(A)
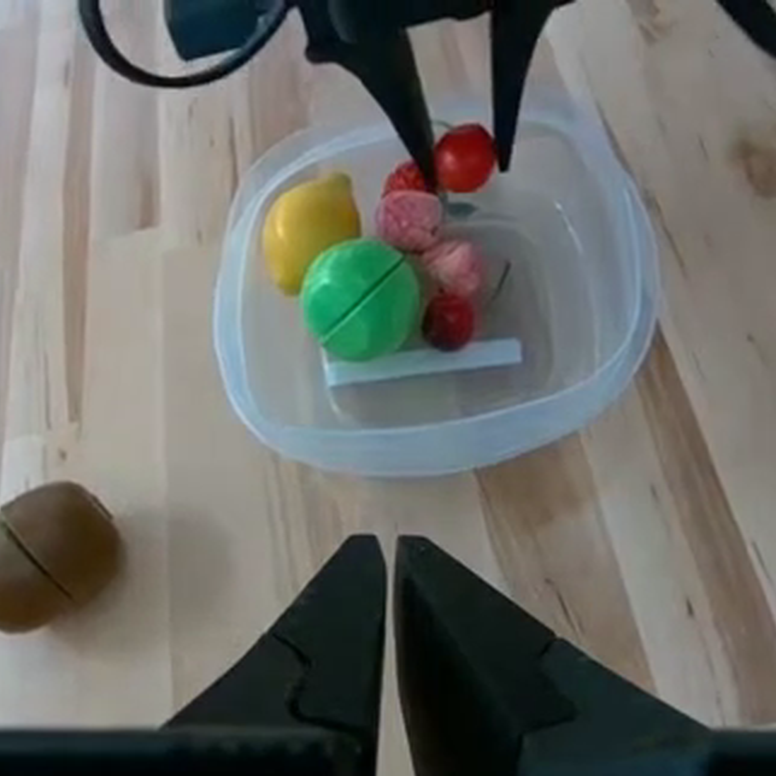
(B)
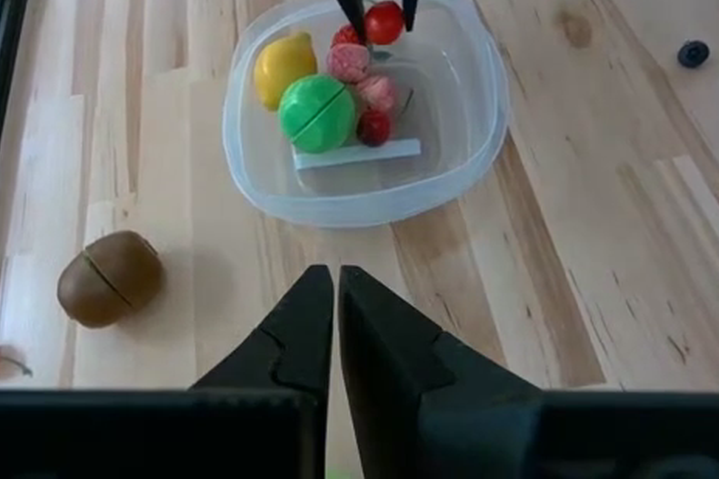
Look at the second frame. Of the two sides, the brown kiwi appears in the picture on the left.
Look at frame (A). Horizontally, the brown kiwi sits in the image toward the left.
